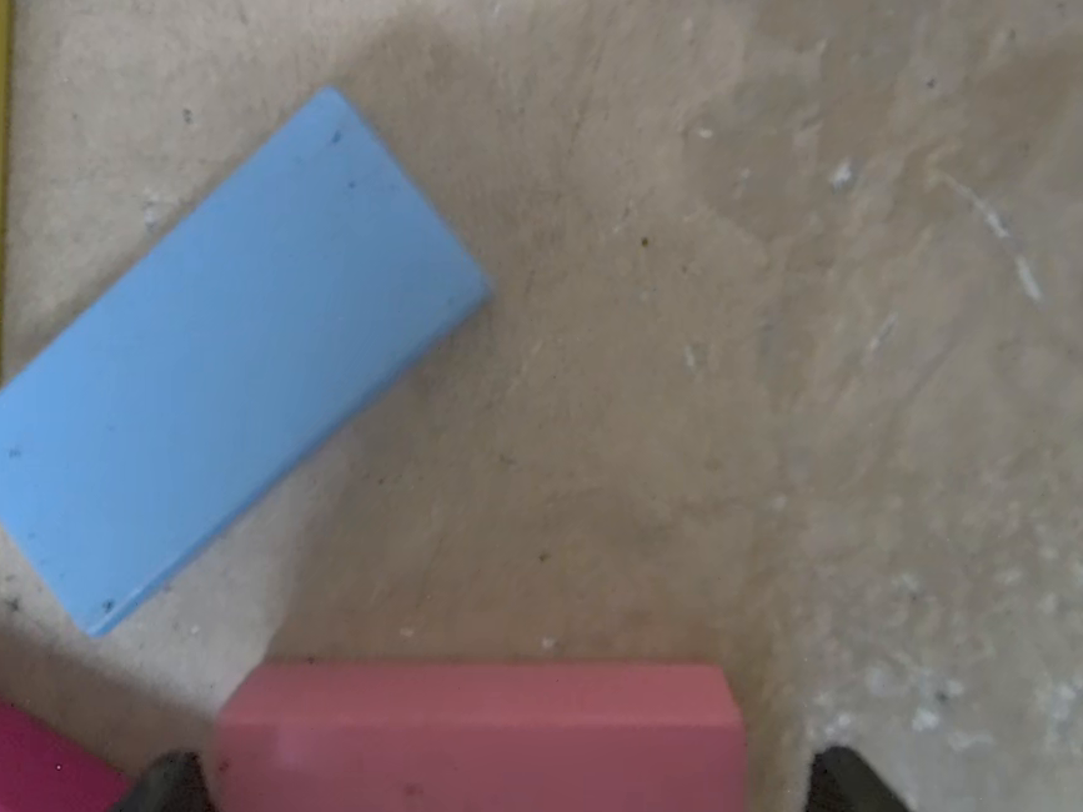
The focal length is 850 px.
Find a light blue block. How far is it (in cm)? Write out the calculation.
Pixel: (307, 282)
Opposite edges: (12, 539), (414, 186)
Size in the image = √((414 - 12)² + (539 - 186)²) = 535 px
Physical size ≈ 6.1 cm
Depth = focal length · physical size / size in the image = 850 · 6.1 / 535 = 9.7 cm
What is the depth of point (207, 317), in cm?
9.6
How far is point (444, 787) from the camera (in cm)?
9.3
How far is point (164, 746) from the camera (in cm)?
11.3
